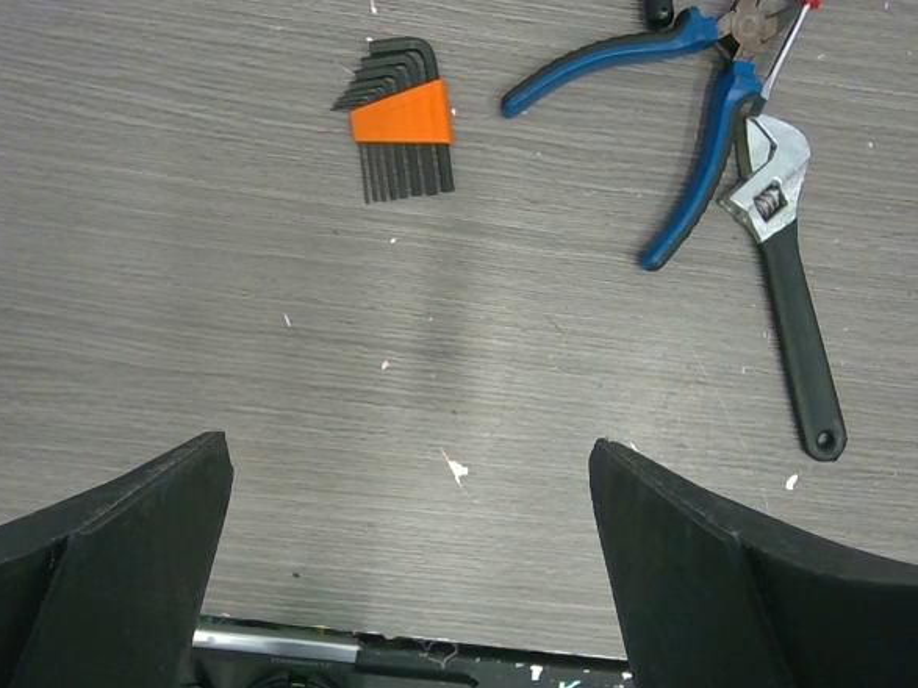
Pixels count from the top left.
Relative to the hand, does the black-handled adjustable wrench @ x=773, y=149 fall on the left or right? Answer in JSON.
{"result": "right"}
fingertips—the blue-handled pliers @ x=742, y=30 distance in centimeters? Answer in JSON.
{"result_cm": 29.2}
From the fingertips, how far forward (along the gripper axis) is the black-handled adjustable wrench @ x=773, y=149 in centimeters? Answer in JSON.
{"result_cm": 20.9}
